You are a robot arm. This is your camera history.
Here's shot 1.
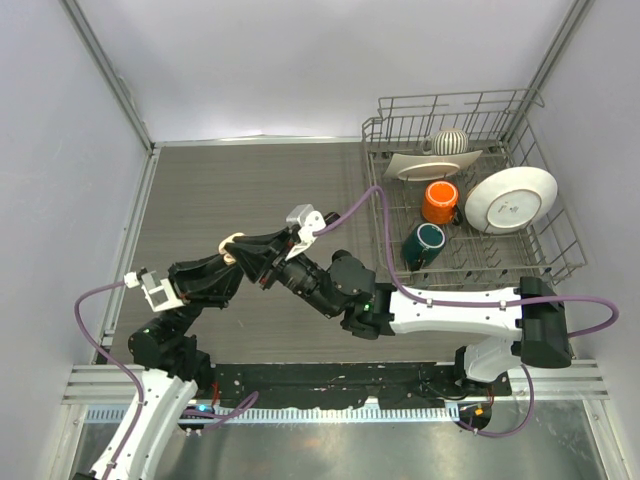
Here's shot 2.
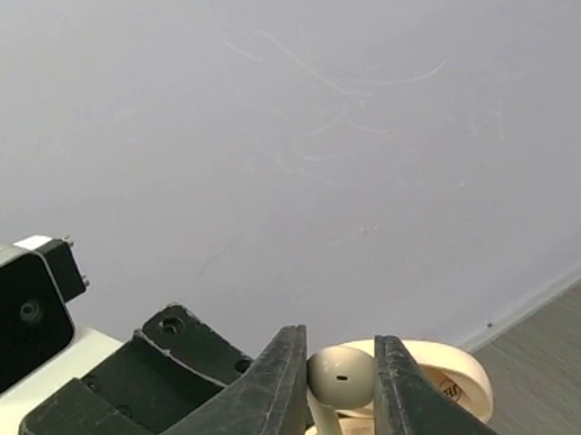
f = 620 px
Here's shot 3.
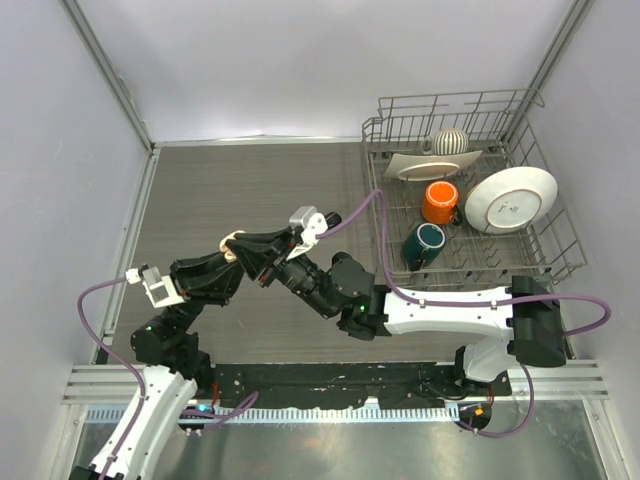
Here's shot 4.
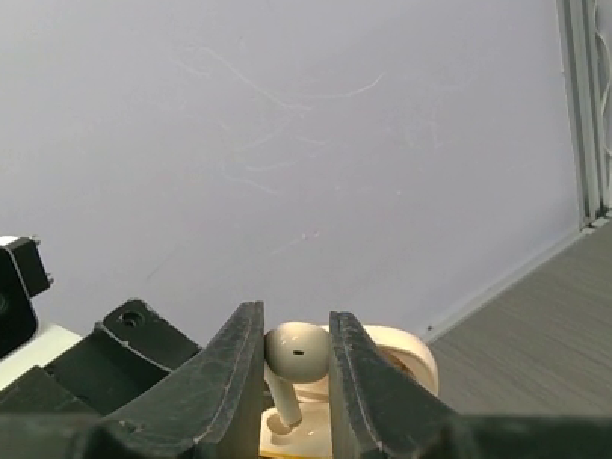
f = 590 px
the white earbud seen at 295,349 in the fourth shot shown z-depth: 141 millimetres
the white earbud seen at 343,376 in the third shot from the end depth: 141 millimetres
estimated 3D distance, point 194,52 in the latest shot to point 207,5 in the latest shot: 44 millimetres
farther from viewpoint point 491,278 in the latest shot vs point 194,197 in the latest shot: Point 491,278 in the latest shot
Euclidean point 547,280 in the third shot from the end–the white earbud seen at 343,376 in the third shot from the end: 728 millimetres
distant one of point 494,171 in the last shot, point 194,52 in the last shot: Point 494,171 in the last shot
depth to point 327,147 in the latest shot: 653 millimetres
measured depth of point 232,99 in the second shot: 578 millimetres
